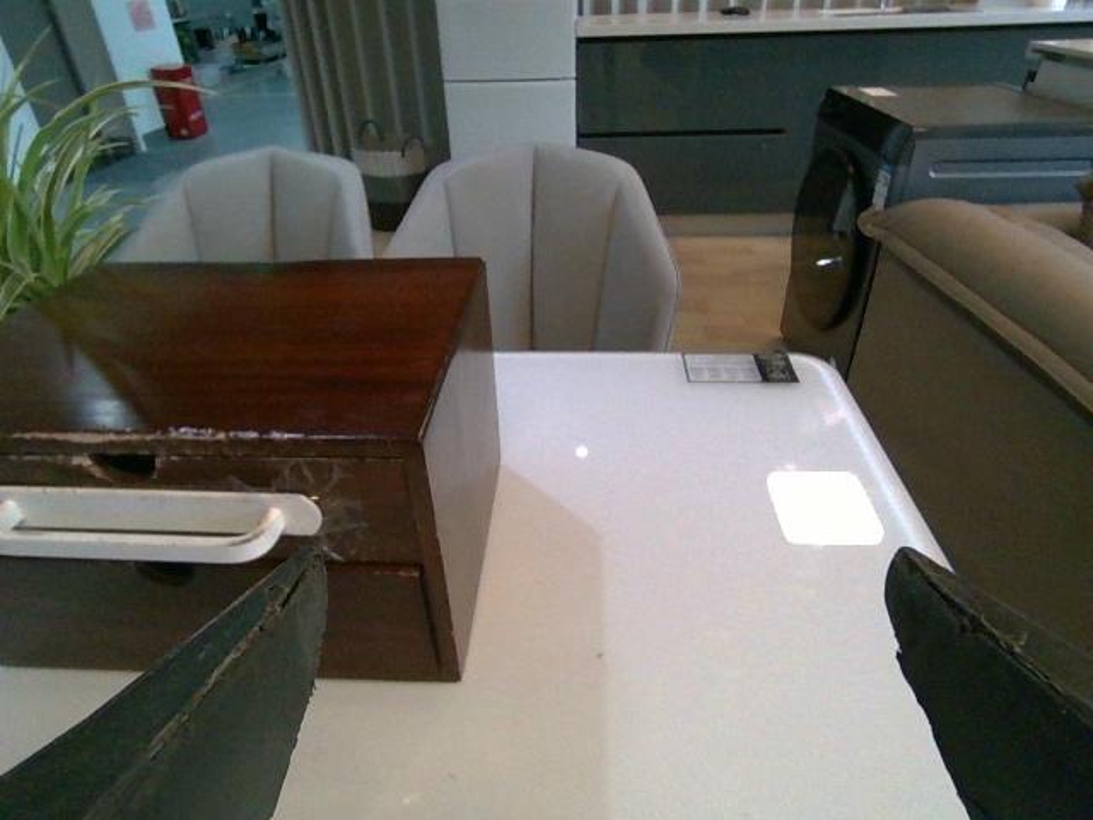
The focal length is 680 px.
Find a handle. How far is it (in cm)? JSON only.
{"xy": [46, 521], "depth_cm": 37.8}
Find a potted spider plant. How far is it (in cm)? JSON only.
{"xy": [62, 226], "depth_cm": 70.8}
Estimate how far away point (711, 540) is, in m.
0.598
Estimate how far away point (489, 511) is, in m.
0.608
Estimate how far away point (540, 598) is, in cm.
54.2
